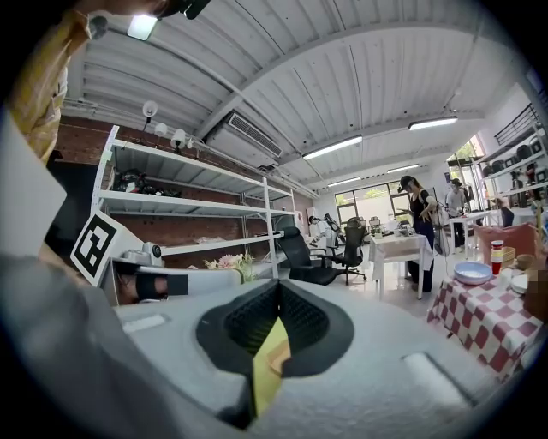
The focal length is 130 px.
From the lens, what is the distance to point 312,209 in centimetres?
561.3

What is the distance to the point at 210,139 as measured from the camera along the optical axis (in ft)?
6.197

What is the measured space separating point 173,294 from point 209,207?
4.707ft

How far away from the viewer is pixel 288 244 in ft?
6.212

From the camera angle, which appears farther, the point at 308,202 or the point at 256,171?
the point at 308,202

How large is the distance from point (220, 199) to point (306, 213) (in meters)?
4.408

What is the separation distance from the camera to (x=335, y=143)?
228.7 cm

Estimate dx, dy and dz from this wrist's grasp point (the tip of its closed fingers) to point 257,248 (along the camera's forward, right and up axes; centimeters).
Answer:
(262.7, -39.7, -64.2)

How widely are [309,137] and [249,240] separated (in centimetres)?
252.1

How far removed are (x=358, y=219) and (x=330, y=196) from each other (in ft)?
11.390

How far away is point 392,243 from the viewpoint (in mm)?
1199

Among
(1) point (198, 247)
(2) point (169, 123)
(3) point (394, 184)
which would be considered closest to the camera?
(1) point (198, 247)

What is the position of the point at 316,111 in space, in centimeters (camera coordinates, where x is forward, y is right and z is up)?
(185.5, 70.6, 183.7)

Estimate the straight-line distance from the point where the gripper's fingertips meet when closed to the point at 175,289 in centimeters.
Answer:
8.8

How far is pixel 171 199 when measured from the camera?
0.954m

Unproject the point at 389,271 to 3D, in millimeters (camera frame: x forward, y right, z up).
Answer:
(2027, 2302, -1128)

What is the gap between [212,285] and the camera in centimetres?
11.2

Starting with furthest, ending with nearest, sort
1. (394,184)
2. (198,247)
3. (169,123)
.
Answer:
(394,184)
(169,123)
(198,247)

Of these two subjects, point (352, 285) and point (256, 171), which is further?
point (256, 171)

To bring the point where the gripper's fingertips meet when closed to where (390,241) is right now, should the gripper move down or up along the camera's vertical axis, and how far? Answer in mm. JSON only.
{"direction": "down", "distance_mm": 247}

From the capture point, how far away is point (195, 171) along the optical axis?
4.585ft

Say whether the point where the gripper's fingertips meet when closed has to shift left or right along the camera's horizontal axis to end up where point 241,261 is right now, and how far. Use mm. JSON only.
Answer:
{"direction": "left", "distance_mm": 97}

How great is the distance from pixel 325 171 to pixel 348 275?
3.675m

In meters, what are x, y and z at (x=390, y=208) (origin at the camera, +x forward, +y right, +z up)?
(4.460, 4.886, 0.306)

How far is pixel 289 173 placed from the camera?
169.89 inches

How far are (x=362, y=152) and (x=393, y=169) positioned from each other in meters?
1.806

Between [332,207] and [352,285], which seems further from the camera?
[332,207]
